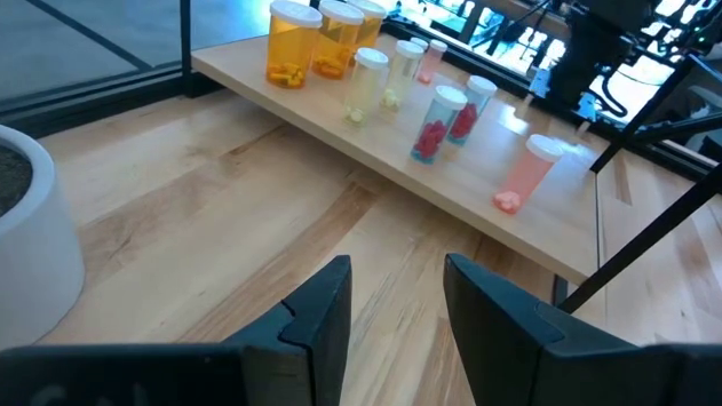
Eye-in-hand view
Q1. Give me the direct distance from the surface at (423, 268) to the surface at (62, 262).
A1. Roughly 217 millimetres.

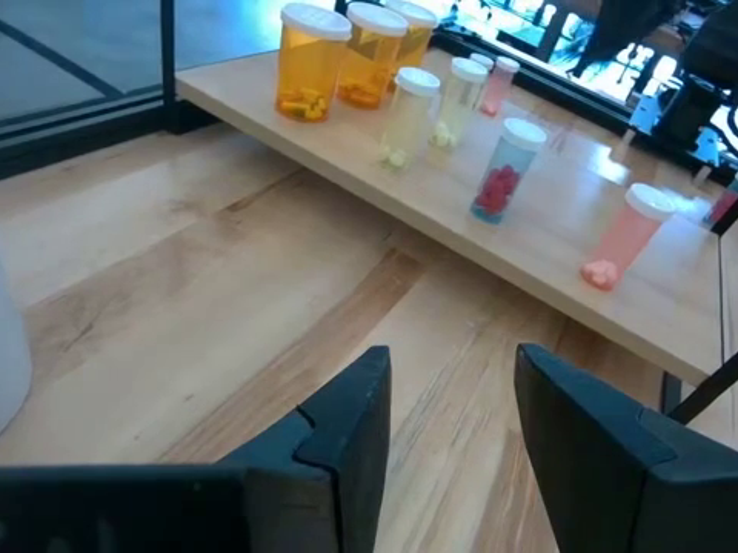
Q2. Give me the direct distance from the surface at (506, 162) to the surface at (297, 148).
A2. Roughly 130 millimetres.

